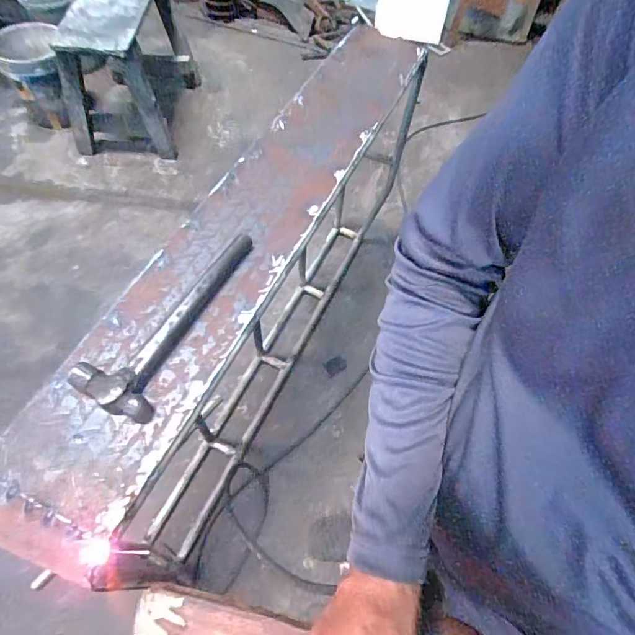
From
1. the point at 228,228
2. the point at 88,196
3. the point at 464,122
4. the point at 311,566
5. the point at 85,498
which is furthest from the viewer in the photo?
the point at 464,122

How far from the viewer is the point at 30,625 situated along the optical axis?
3.559 feet

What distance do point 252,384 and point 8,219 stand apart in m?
1.159

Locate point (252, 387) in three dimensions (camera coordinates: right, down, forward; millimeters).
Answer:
(-212, 229, 1420)

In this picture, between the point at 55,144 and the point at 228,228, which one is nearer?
the point at 228,228

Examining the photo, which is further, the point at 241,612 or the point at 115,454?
the point at 115,454

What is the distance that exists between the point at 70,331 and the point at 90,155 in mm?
844

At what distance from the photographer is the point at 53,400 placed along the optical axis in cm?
56.0

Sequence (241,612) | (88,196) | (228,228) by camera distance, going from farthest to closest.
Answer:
(88,196) > (228,228) > (241,612)

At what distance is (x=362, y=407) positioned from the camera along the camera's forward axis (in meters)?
1.437

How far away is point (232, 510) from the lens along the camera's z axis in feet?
3.996

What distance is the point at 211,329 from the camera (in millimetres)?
641

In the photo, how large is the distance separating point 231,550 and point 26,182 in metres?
1.637

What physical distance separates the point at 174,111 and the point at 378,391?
2024mm

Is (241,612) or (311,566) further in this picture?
(311,566)

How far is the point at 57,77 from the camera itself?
1.701 meters

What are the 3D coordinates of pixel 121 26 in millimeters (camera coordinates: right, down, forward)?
(-788, -1171, 1745)

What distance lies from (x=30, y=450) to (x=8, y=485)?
0.042 meters

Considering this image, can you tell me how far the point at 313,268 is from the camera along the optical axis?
1.656 metres

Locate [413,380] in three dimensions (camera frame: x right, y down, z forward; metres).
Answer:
(0.071, 0.047, 0.320)

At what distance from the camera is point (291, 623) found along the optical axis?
1.137 ft

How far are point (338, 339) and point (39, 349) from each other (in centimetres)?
102.8

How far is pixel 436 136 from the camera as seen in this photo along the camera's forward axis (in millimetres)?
2197
